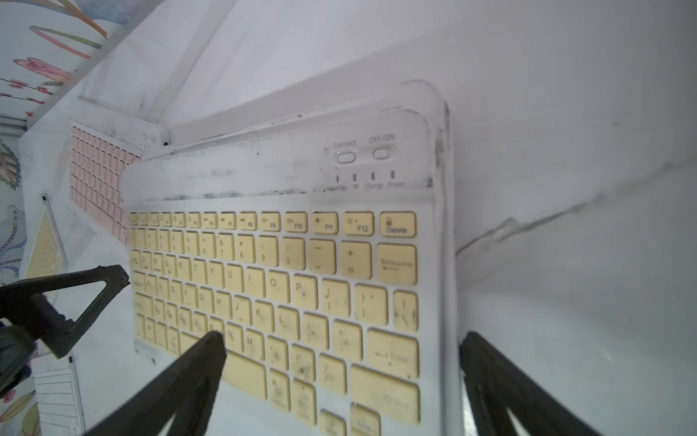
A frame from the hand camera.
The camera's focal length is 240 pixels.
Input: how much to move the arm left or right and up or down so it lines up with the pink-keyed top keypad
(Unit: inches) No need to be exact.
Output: 12 left, then 0 up
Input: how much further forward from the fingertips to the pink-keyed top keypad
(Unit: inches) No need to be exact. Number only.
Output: 9
